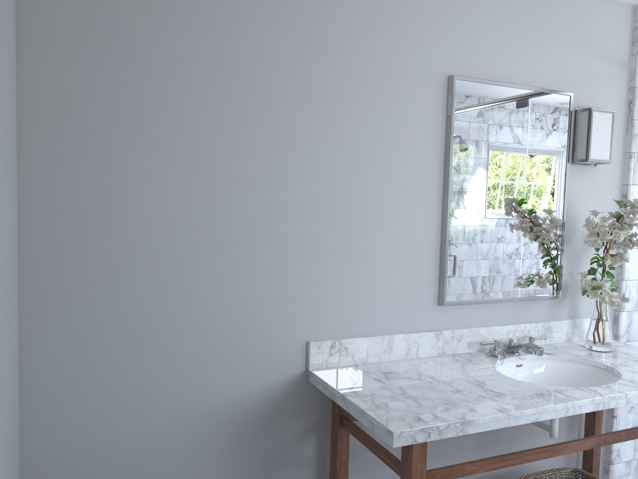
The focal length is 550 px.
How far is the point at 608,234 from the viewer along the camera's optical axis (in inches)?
93.3

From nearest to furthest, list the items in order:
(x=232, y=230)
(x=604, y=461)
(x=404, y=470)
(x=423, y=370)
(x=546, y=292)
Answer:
(x=404, y=470)
(x=232, y=230)
(x=423, y=370)
(x=546, y=292)
(x=604, y=461)

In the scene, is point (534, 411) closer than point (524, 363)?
Yes

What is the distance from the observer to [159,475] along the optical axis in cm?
197

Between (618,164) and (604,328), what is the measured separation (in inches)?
33.5

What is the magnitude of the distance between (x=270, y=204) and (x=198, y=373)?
665 millimetres

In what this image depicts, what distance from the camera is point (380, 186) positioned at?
2.25 m

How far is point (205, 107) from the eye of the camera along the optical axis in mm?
1933

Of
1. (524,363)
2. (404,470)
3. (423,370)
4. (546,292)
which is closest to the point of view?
(404,470)

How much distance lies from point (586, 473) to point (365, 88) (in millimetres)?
1951

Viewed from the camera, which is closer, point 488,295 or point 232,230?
point 232,230

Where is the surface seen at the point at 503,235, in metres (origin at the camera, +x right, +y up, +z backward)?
(0.83, 0.02, -2.49)

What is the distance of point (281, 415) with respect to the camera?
2.14 metres

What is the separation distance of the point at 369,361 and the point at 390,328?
17 centimetres

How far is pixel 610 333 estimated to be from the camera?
8.39 ft

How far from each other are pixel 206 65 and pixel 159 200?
0.50m

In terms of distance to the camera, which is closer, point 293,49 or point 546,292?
point 293,49

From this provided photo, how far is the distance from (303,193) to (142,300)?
0.70 metres

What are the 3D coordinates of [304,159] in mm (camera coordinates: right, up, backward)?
(-56, 302, -2101)

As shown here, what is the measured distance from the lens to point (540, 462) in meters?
2.73

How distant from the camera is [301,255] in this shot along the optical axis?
83.7 inches

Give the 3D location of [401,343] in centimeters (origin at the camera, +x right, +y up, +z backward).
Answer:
(35, -44, -232)

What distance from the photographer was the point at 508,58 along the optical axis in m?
2.46
